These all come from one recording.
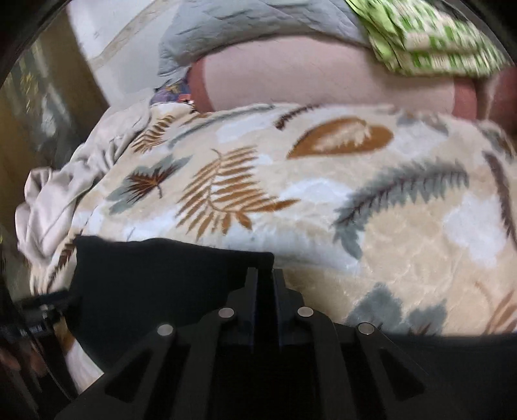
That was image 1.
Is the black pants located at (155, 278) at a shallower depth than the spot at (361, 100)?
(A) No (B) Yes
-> B
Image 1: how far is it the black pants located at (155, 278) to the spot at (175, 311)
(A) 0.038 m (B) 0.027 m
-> A
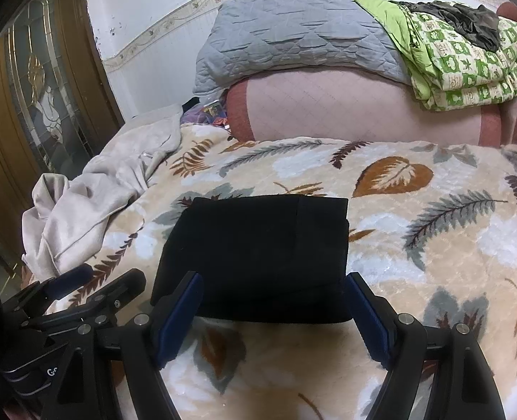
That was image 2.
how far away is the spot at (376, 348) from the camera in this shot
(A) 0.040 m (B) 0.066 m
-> B
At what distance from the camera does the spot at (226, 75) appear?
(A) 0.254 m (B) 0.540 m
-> B
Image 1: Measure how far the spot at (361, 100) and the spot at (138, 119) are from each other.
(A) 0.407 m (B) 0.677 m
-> B
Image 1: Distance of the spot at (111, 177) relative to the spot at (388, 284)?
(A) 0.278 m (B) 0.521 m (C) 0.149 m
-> B
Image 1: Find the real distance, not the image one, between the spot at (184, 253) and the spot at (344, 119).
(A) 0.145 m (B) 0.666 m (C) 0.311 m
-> C
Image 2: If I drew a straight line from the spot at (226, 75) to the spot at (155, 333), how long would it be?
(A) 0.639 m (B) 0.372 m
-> A
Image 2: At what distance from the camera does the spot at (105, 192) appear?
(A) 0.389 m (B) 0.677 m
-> A
